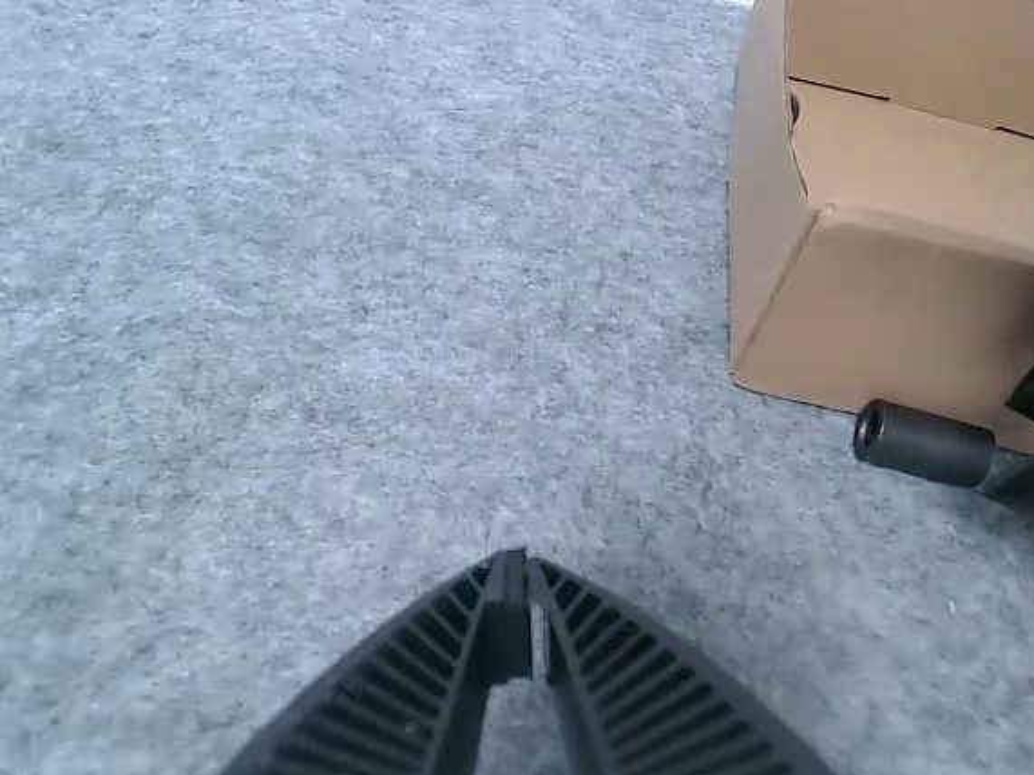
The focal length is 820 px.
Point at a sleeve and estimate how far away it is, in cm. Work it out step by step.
Location: (924, 442)
Edges: (915, 475), (932, 416)
Apparent size = √((932 − 915)² + (475 − 416)²) = 61 px
True size ≈ 1.7 cm
Distance from the camera = focal length × true size / apparent size = 820 × 1.7 / 61 = 22.9 cm
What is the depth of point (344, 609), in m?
0.184
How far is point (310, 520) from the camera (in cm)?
19.5
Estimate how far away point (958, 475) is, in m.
0.231
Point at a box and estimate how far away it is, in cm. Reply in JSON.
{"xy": [942, 270], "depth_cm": 20.1}
